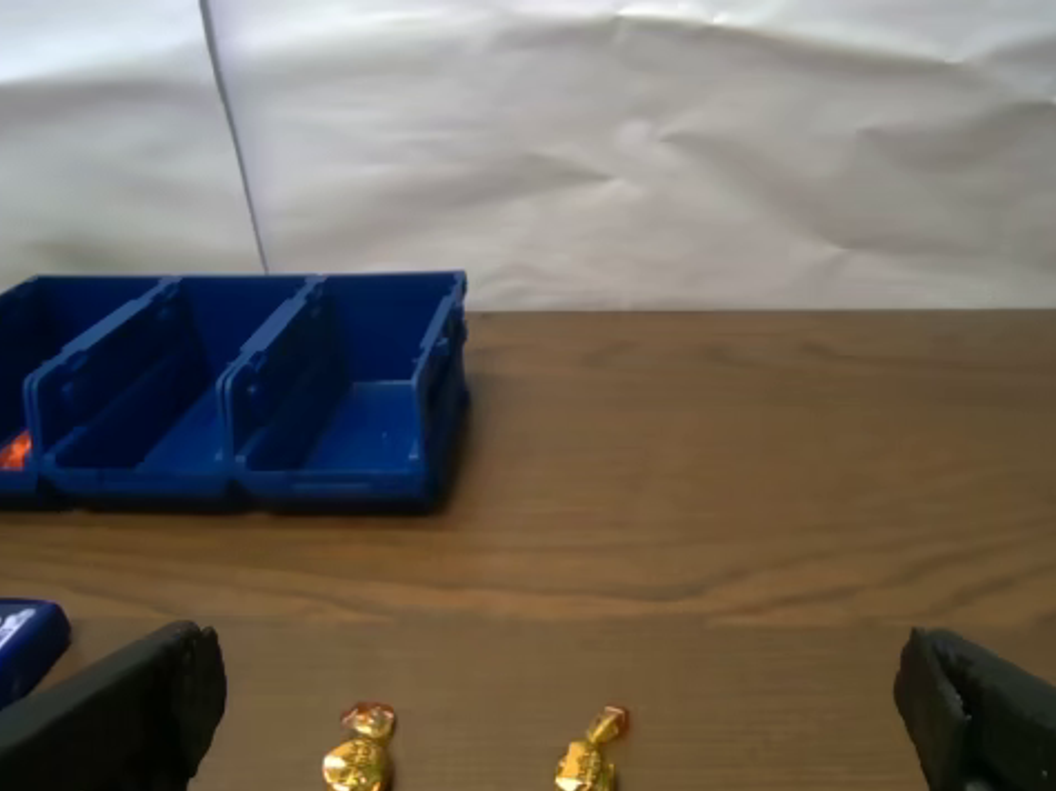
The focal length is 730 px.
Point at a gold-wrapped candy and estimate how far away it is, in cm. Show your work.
Location: (356, 763)
Edges: (333, 749), (388, 753)
Size in pixels = sqrt((388 - 333)^2 + (753 - 749)^2) = 55 px
Physical size: about 2.0 cm
Distance = focal length * physical size / size in pixels = 730 * 2.0 / 55 = 26.5 cm
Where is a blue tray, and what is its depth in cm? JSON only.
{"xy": [267, 387], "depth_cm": 37.4}
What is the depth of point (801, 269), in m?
0.578
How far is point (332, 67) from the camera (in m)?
0.497
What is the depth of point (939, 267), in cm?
57.8
